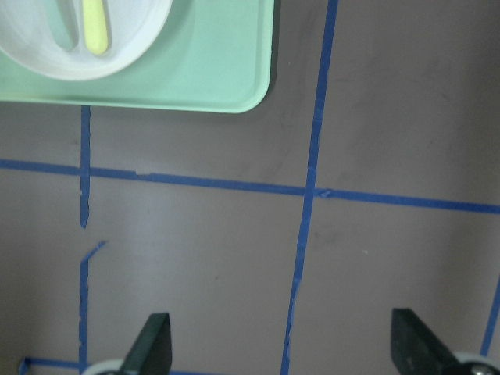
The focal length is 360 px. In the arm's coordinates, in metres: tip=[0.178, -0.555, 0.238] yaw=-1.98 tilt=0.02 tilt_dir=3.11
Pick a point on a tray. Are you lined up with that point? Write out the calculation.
Tray: pixel (207, 64)
Going straight down, the gripper lands at: (262, 214)
Error right in the image ≈ -0.053 m
Error up in the image ≈ 0.157 m
Image right, in the arm's axes = (cos(yaw), sin(yaw)) = (cos(-1.98), sin(-1.98)) = (-0.398, -0.917)
Image up, in the arm's axes = (-sin(yaw), cos(yaw)) = (0.917, -0.398)
Move = error right × image right + error up × image up = -0.053 × (-0.398, -0.917) + 0.157 × (0.917, -0.398) = (0.165, -0.014) m
Target = tip + move = (0.178, -0.555) + (0.165, -0.014) = (0.343, -0.569) m
Distance to move = √(0.165² + (-0.014)²) = 0.166 m
Lined up (within 0.02 m)? 0.166 ≥ 0.02, so no
